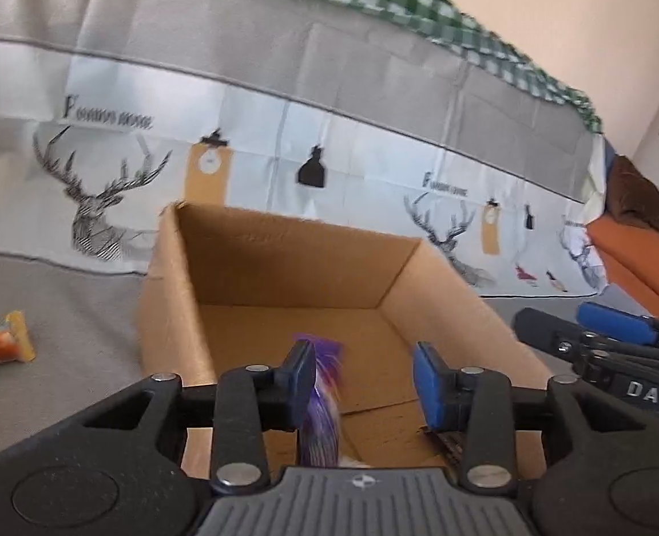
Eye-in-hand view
Q: If you measured from the camera, would the point at (126, 232) or the sofa seat at (65, 300) be closer? Write "unknown" for anything that's not in the picture.
A: the sofa seat at (65, 300)
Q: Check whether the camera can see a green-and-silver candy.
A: no
Q: Tell which is farther away: the point at (489, 63) or the cardboard box at (288, 278). Write "unknown" for anything that's not in the picture.
A: the point at (489, 63)
